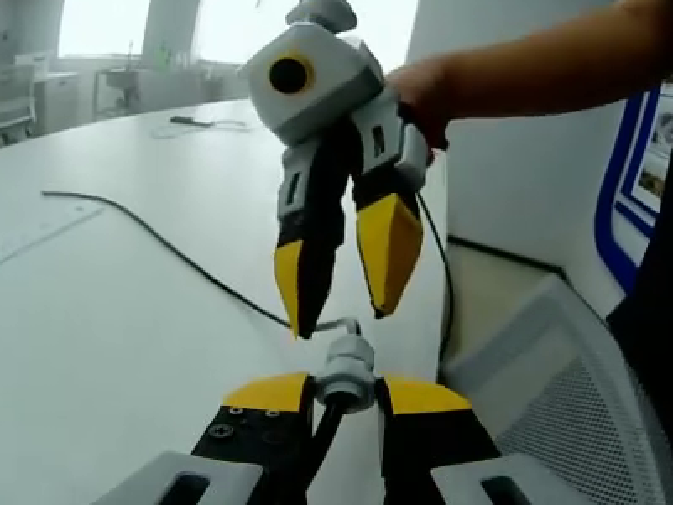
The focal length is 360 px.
Based on this photo, what's the distance between the gland at 346,366 and the spot at 464,252 (centimeters)? No need to be exact. Tell me briefly.
Just about 262 cm.
What's the camera's distance to the gland at 346,366 (centimeters)? No need to be exact. Tell me briefly.
It's roughly 13 cm from the lens.
What depth does the camera see the spot at 88,398 at (centimeters)? No need to be exact. Tell me briefly.
Around 25 cm.
How much farther from the camera is the spot at 146,49 than the spot at 385,291 (centimeters)? No need to be exact. Tell me briefly.
Around 260 cm, I think.
